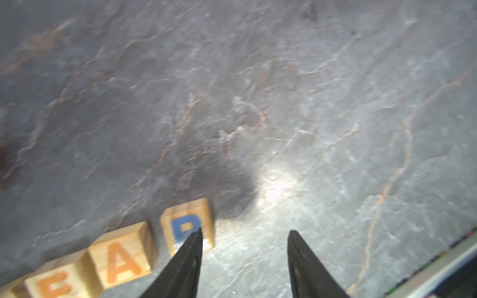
Which ways, and how much each, should the gripper shift so its fingertips land on the block near (x=123, y=252)? Report lengths in m. left: 0.072 metres, down: 0.014 metres, forward: 0.002 metres
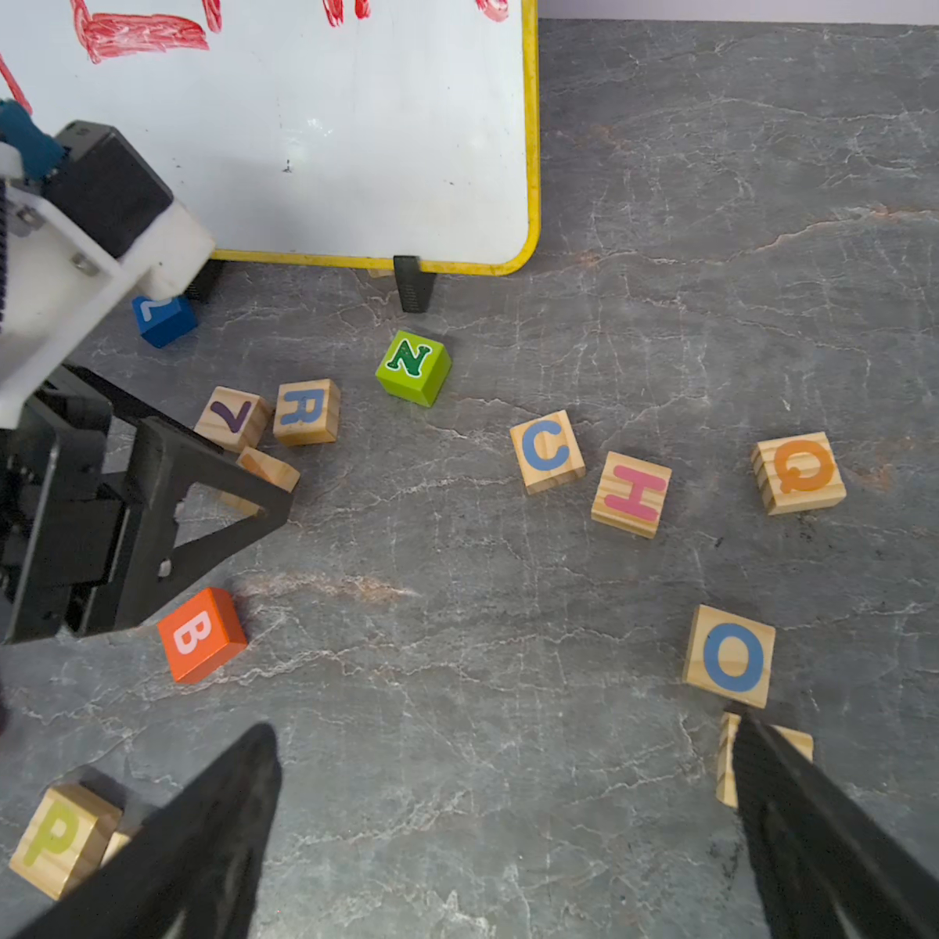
Which ways, and how much each, should the gripper shift so its fingertips land on the blue cube? Report lengths in m. left: 0.210 metres, up: 0.016 metres, forward: 0.258 metres
